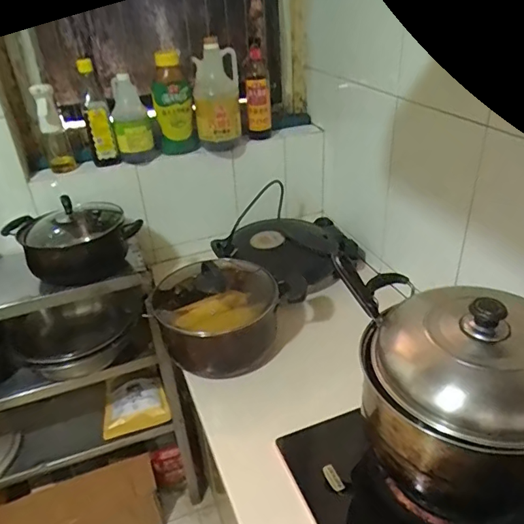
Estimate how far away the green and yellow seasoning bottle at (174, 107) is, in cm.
111.7
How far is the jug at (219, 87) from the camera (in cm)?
113.0
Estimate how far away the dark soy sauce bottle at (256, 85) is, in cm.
119.0
